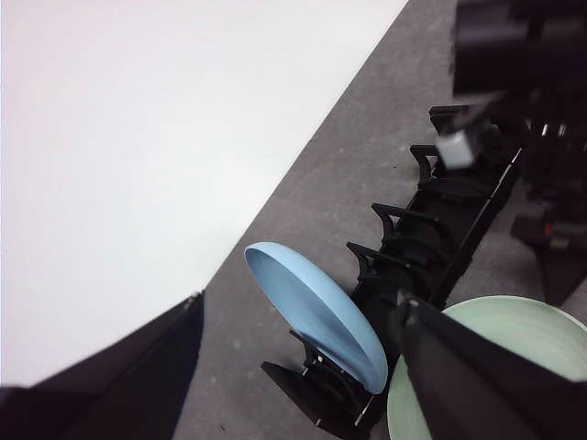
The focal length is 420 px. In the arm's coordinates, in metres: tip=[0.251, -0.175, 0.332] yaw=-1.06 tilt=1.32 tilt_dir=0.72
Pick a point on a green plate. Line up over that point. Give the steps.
Green plate: at (528, 327)
Going straight down, the gripper lands: below the image
Offset right in the image: about 0.026 m
Offset up in the image: about 0.157 m
Image right, in the arm's axes = (cos(yaw), sin(yaw)) = (cos(-1.06), sin(-1.06)) = (0.489, -0.872)
Image up, in the arm's axes = (-sin(yaw), cos(yaw)) = (0.872, 0.489)
Move = offset right * image right + offset up * image up = 0.026 * (0.489, -0.872) + 0.157 * (0.872, 0.489) = (0.150, 0.054) m
Target = tip + move = (0.251, -0.175) + (0.150, 0.054) = (0.401, -0.121) m
Distance to move = sqrt(0.150^2 + 0.054^2) = 0.159 m
Already lined up (within 0.02 m)? 0.159 >= 0.02, so no
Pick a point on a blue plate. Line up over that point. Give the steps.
Blue plate: at (315, 309)
Going straight down, the gripper lands: below the image
Offset right in the image: about -0.173 m
Offset up in the image: about 0.238 m
Image right, in the arm's axes = (cos(yaw), sin(yaw)) = (cos(-1.06), sin(-1.06)) = (0.489, -0.872)
Image up, in the arm's axes = (-sin(yaw), cos(yaw)) = (0.872, 0.489)
Move = offset right * image right + offset up * image up = -0.173 * (0.489, -0.872) + 0.238 * (0.872, 0.489) = (0.123, 0.267) m
Target = tip + move = (0.251, -0.175) + (0.123, 0.267) = (0.374, 0.092) m
Distance to move = sqrt(0.123^2 + 0.267^2) = 0.294 m
Already lined up (within 0.02 m)? 0.294 >= 0.02, so no
